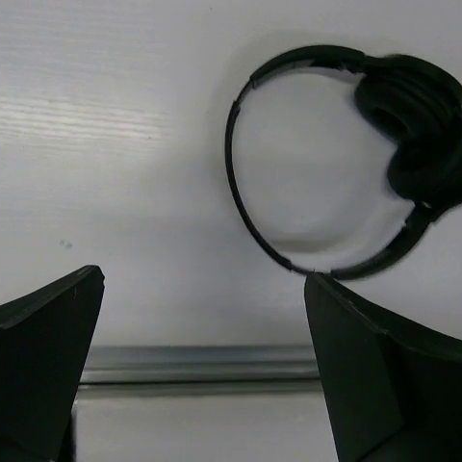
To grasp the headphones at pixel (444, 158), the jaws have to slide right.
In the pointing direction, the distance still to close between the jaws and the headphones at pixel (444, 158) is 0.12 m.
